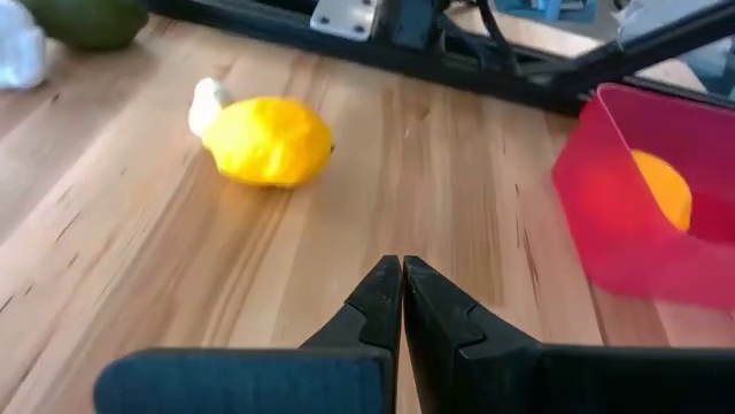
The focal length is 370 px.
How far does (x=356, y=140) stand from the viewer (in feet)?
0.869

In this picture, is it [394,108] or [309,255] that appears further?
[394,108]

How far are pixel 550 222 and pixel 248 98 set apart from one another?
0.230 meters

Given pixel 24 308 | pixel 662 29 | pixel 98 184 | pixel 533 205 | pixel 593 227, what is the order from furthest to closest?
pixel 662 29 > pixel 533 205 > pixel 593 227 > pixel 98 184 > pixel 24 308

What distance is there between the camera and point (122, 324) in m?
0.164

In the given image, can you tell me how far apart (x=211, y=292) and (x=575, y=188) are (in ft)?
0.764

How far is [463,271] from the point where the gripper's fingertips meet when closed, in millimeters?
116

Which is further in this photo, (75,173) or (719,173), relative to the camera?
(719,173)

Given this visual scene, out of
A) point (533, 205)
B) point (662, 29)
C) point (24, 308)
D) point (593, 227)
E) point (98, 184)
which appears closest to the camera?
point (24, 308)

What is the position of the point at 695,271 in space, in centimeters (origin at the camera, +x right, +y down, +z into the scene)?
(17.0, 3.2, 19.2)

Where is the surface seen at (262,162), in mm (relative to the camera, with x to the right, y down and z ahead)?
(-57, -25, 198)

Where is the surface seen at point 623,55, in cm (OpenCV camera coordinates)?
(20.1, -12.2, 29.2)

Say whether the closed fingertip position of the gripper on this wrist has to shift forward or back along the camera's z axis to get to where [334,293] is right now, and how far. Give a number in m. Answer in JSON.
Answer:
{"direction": "forward", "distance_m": 0.083}

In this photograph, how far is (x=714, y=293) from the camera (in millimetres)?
215

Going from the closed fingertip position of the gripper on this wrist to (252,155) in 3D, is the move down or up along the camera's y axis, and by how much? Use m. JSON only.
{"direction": "up", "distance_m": 0.048}

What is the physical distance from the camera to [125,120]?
0.235 metres

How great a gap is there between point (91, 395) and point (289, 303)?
8.6cm

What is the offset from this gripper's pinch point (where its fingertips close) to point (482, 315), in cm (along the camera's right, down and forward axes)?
(1.1, 0.0, -4.1)

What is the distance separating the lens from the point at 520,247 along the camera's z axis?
234 mm

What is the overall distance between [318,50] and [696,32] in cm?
28.7

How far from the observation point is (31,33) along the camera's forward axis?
222mm

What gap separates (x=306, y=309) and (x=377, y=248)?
0.054 metres

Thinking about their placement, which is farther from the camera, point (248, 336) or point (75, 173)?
point (75, 173)

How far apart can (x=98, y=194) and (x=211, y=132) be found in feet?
0.228

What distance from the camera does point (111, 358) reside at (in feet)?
0.511

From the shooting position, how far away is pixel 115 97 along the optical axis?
9.67 inches

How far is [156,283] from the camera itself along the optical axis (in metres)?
0.178
